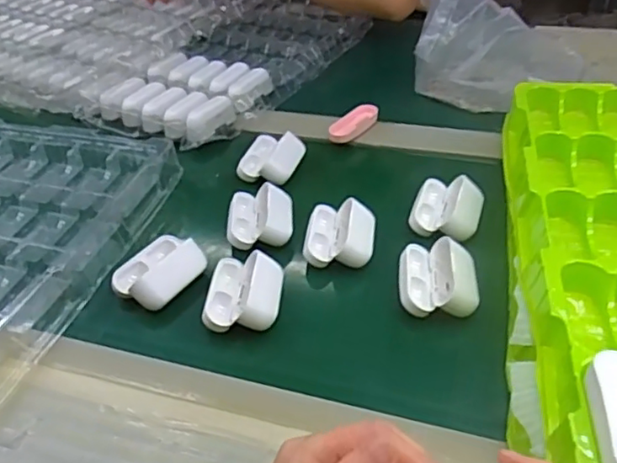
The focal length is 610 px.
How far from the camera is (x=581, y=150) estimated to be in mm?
481

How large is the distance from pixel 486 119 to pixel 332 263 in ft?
0.904

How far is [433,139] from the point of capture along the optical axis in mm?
639

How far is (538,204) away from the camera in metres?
0.427

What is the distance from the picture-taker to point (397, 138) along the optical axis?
64.1 cm

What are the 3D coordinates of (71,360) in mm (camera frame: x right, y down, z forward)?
(-161, 87, 412)

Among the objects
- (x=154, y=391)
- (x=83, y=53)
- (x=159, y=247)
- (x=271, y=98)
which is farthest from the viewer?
(x=83, y=53)

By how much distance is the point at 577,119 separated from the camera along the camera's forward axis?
1.763 feet

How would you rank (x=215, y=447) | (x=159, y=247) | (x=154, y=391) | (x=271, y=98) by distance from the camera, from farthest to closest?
(x=271, y=98) > (x=159, y=247) > (x=154, y=391) > (x=215, y=447)

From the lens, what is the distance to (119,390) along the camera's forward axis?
1.297 ft

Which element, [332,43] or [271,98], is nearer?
[271,98]

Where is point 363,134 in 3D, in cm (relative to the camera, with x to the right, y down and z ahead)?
(5.5, -9.9, 62.3)

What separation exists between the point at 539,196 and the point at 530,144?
0.232 ft

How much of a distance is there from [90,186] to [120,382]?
0.220 m

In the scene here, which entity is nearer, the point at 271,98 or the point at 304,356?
the point at 304,356

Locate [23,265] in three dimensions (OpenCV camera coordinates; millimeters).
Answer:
(-225, 27, 478)

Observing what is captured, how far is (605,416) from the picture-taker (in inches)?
10.89

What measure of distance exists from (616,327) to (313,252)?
218 mm

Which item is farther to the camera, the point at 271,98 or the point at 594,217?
the point at 271,98

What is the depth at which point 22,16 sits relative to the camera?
0.857m

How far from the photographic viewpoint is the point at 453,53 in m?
0.639

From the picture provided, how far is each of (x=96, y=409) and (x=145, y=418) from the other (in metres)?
0.034

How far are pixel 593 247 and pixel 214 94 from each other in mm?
426
